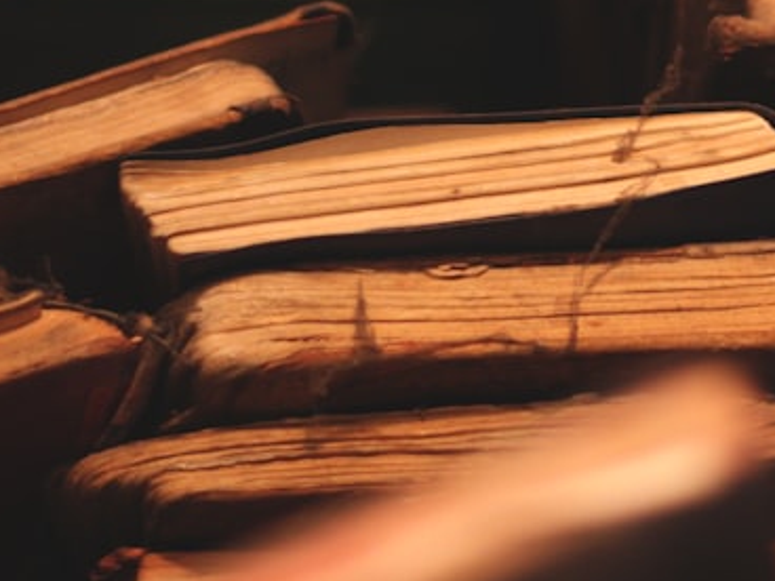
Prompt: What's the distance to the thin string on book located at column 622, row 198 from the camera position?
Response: Roughly 52.9 cm.

